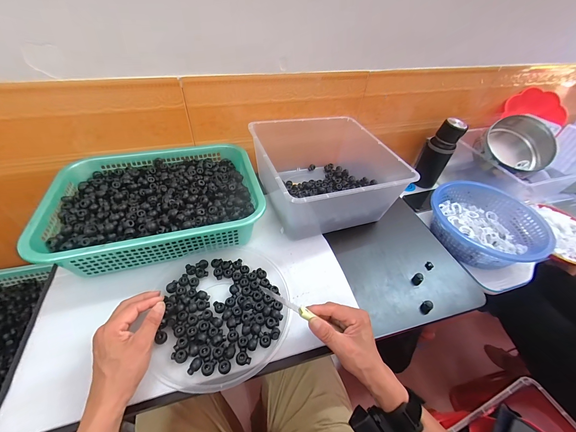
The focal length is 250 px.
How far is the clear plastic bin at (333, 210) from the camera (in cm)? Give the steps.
Endpoints: (259, 177), (419, 177)
Physical size ~ 38.7 cm
Size in the image = 419 - 259 = 160 px
Distance from the camera = focal length * physical size / size in the image = 250 * 38.7 / 160 = 60.5 cm
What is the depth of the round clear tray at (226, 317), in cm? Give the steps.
Endpoints: (220, 250), (220, 390)
Physical size ~ 23.6 cm
Size in the image = 390 - 250 = 140 px
Distance from the camera = focal length * physical size / size in the image = 250 * 23.6 / 140 = 42.1 cm
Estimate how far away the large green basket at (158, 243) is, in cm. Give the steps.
Endpoints: (17, 242), (263, 193)
Physical size ~ 52.4 cm
Size in the image = sqrt((263 - 17)**2 + (242 - 193)**2) = 251 px
Distance from the camera = focal length * physical size / size in the image = 250 * 52.4 / 251 = 52.2 cm
